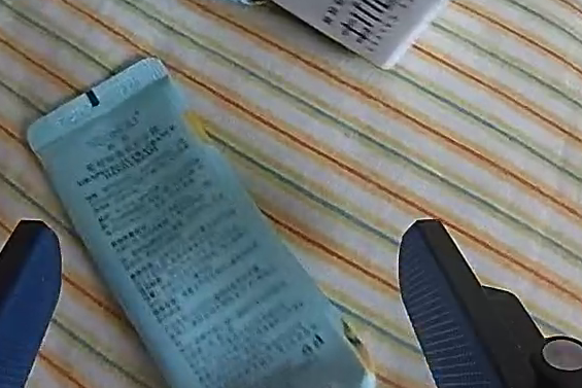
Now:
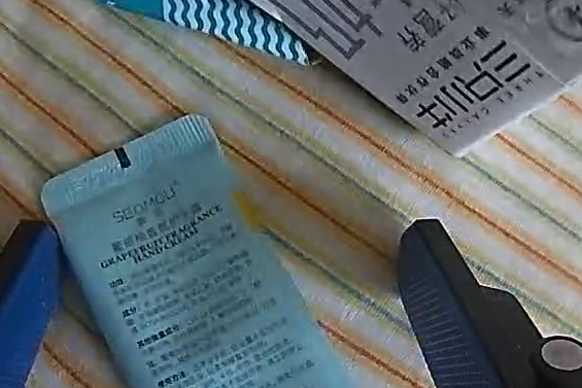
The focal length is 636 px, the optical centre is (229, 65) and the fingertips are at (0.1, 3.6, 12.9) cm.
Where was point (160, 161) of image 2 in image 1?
[123, 96]
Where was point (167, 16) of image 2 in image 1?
out of view
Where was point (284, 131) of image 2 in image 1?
[236, 62]
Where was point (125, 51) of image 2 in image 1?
[101, 11]
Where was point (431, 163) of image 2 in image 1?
[367, 79]
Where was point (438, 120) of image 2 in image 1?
[360, 35]
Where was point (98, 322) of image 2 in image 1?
[77, 228]
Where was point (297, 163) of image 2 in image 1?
[247, 86]
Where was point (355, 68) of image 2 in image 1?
out of view
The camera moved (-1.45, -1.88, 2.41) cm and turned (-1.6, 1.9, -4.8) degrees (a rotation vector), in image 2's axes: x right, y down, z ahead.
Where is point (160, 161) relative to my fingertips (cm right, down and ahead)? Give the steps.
In image 1: (123, 96)
Lens distortion: small
Without the rotation = (123, 96) rotated by (1.6, -1.9, 4.8) degrees = (100, 68)
Shift in y = 68 - 161 = -93 px
Pixels from centre = 68 - 65 = 3 px
Depth = (focal length * move down - pixels from centre * move ahead) / shift = (636 * (-1.88) - 3 * 2.41) / (-93) = (-1195.68 - 7.23) / (-93) = -1202.91 / (-93) = 12.9 cm
Right of the camera = (x - centre x) * depth / focal length = (160 - 229) * 12.9 / 636 = -1.4 cm
Down from the camera = (y - centre y) * depth / focal length = (161 - 65) * 12.9 / 636 = 1.9 cm
Offset = (right, down, depth) - fingertips = (-1.4, 1.9, 12.9) - (0.1, 3.6, 12.9) = (-1.5, -1.7, 0.0) cm
Would closing now pinch that exact spot? maybe
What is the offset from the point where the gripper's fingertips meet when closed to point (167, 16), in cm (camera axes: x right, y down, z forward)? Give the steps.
In image 1: out of view, so can't triangulate
Depth by eye ≈ 12.9 cm
Right of the camera = (x - centre x) * depth / focal length = (167 - 229) * 12.9 / 636 = -1.3 cm
Down from the camera = (y - centre y) * depth / focal length = (16 - 65) * 12.9 / 636 = -1.0 cm
Offset = (right, down, depth) - fingertips = (-1.3, -1.0, 12.9) - (0.1, 3.6, 12.9) = (-1.4, -4.6, 0.0) cm
Would closing now pinch that exact spot? no
